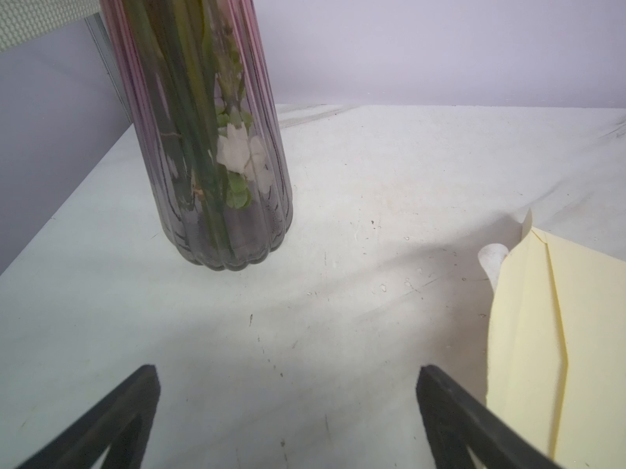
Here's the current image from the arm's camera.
3D distance between the spot at x=557, y=348 and the spot at x=171, y=173 (cm): 24.7
nearest pick (the spot at x=171, y=173, the spot at x=149, y=349): spot at x=171, y=173
Distance (the spot at x=149, y=349, the spot at x=602, y=35) (cm): 58.0
